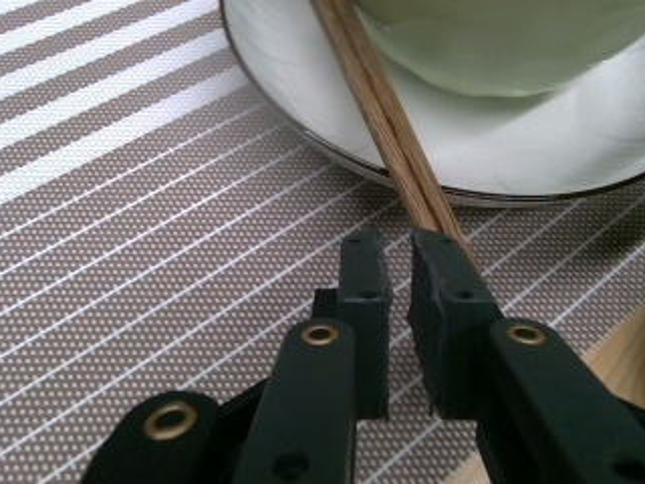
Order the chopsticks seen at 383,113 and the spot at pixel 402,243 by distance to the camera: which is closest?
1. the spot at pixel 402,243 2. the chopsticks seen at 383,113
2
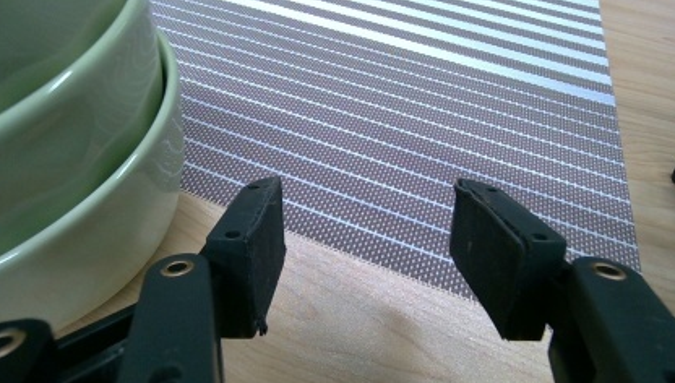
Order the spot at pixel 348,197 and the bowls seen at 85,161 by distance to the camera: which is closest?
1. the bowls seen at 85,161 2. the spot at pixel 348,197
1
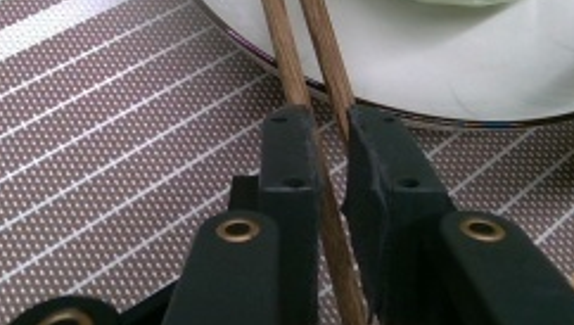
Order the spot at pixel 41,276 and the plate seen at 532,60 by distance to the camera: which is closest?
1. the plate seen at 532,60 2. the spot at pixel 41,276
2
